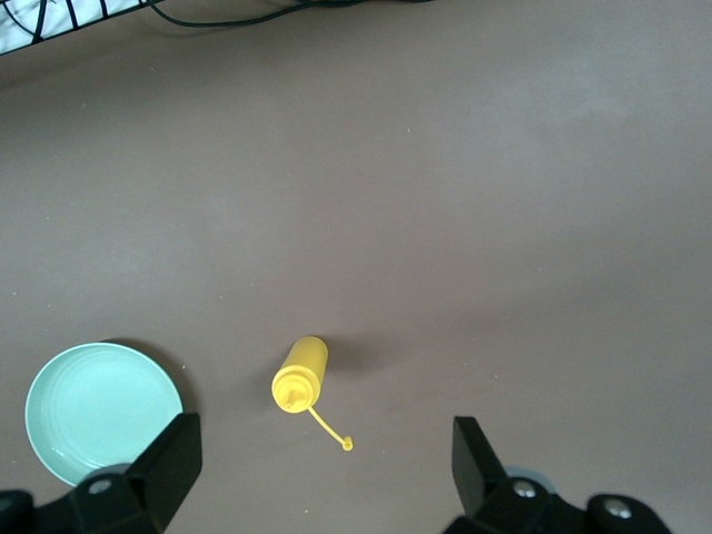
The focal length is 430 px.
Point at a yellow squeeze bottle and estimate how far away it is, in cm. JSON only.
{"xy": [297, 381], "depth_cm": 41.6}
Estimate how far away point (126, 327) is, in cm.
55.5
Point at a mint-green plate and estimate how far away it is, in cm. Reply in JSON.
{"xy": [102, 399], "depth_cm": 55.5}
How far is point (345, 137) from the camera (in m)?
0.54
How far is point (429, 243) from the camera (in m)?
0.55
